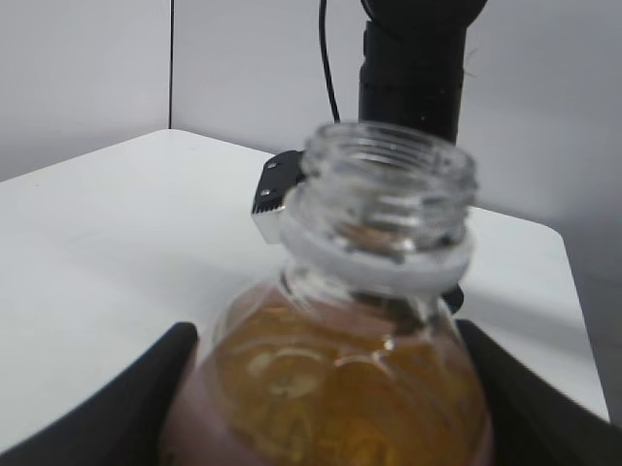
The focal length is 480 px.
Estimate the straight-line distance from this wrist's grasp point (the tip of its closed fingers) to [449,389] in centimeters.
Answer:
3.1

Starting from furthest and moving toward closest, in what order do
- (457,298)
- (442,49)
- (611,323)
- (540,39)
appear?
(611,323), (540,39), (457,298), (442,49)

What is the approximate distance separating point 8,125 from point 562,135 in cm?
59.1

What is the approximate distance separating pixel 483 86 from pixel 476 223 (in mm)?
151

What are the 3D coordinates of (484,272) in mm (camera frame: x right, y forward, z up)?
(158, 437, -50)

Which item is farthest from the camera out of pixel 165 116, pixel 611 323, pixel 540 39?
pixel 165 116

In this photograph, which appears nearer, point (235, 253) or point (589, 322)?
point (235, 253)

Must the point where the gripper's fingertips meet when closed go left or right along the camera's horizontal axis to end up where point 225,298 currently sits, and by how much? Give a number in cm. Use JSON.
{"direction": "left", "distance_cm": 6.5}

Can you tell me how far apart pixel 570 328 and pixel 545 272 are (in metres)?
0.09

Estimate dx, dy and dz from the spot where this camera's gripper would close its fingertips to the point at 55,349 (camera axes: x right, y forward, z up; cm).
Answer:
(-15.3, 16.4, -4.3)

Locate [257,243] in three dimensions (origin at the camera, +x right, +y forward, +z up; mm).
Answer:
(-49, 430, -23)

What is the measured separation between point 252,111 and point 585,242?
0.44m

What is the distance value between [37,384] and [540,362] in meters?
0.32

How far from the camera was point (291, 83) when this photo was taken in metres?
0.61

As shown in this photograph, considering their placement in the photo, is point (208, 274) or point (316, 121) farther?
point (316, 121)

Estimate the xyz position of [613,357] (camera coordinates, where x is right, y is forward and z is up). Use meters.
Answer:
(0.366, 0.582, -0.170)

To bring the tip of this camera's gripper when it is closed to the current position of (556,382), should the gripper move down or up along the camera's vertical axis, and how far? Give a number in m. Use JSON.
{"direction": "down", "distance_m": 0.075}

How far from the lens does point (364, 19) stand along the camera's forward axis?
21.60 inches

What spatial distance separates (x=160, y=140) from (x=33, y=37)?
179 millimetres

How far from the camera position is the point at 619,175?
0.51 m

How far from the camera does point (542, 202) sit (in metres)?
0.55

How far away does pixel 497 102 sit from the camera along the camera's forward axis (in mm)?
531

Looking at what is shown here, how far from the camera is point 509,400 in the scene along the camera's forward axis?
0.08m

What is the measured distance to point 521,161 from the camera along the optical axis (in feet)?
1.78

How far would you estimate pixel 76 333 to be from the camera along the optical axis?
0.30 m

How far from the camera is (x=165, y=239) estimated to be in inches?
16.27

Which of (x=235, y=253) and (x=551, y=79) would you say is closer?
(x=235, y=253)
